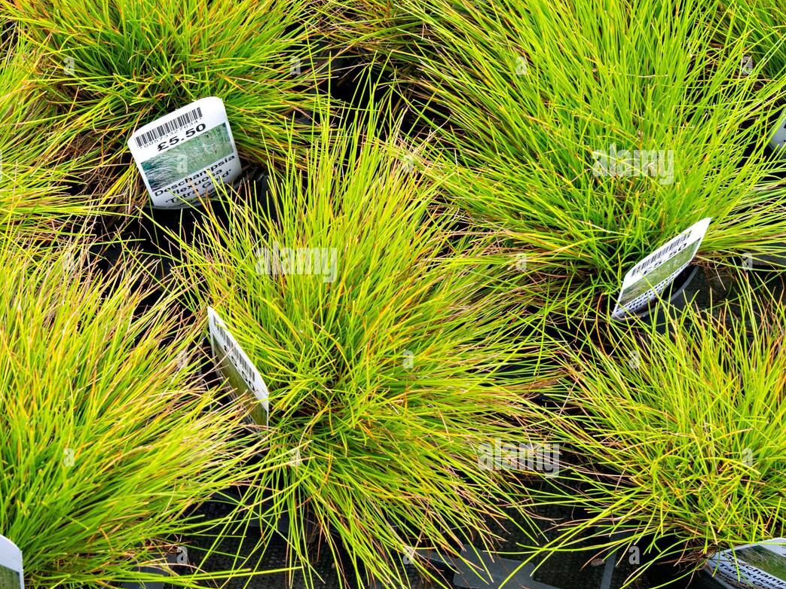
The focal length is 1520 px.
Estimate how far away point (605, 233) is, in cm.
88.9
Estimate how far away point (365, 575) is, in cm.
85.8
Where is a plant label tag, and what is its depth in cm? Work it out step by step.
Location: (238, 370)
Edges: (208, 307), (267, 425)
Span in pixels = √((267 - 208)² + (425 - 307)²) = 132 px
Actual span ≈ 7.2 cm
Depth = focal length × actual span / span in pixels = 1520 × 7.2 / 132 = 82.9 cm
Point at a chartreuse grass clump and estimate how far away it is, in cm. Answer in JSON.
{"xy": [373, 359], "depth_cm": 82.9}
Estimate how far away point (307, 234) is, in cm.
87.0
